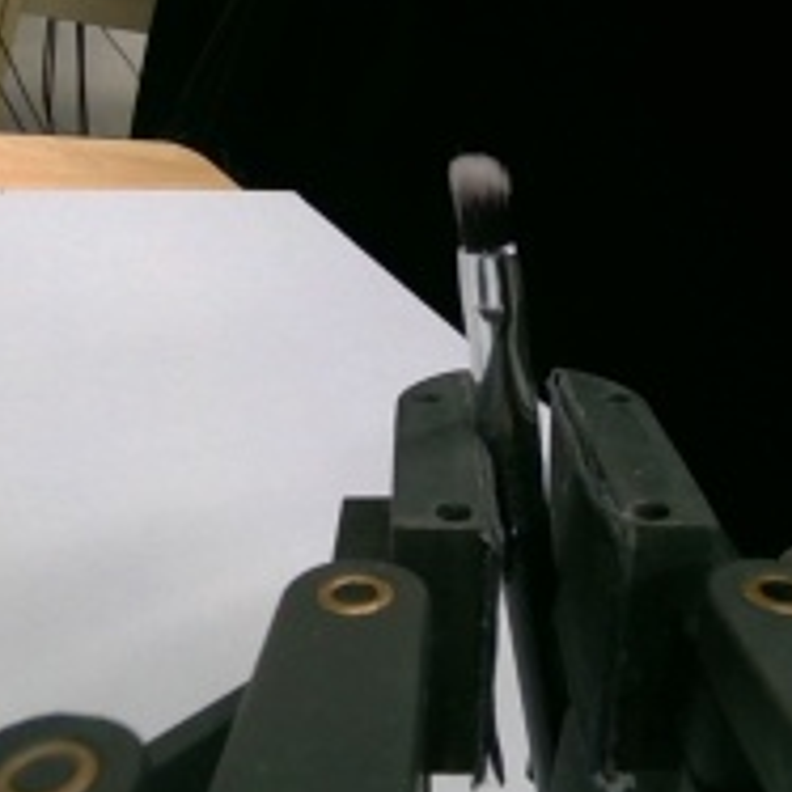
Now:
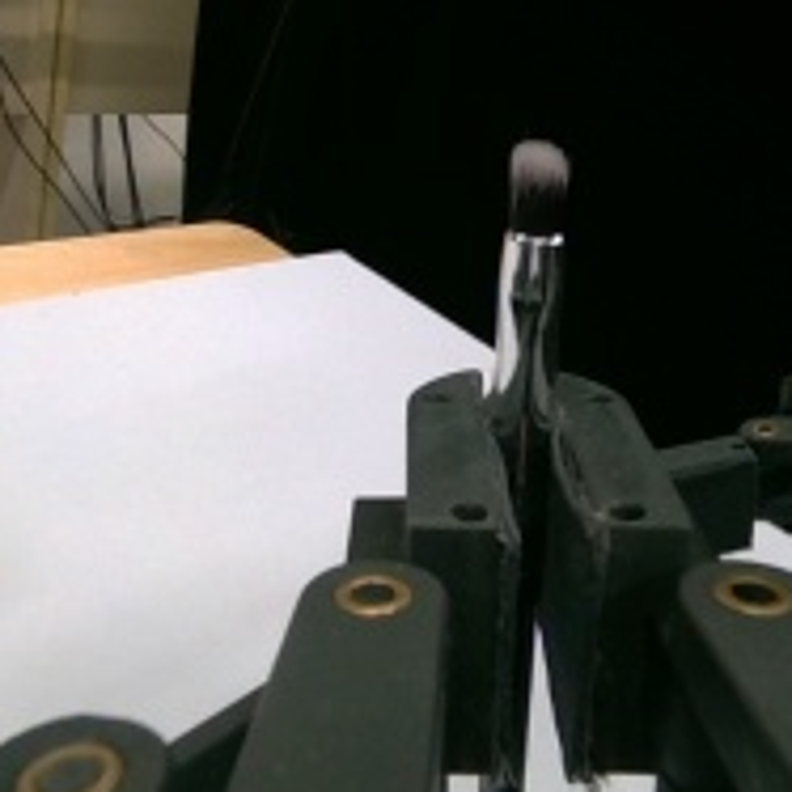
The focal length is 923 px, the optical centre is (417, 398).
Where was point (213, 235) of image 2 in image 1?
[161, 154]
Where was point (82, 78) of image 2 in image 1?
out of view
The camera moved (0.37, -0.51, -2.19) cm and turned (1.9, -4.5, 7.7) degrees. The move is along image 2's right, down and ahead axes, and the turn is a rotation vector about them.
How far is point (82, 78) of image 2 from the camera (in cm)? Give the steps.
In image 1: out of view, so can't triangulate
Depth ≈ 158.7 cm
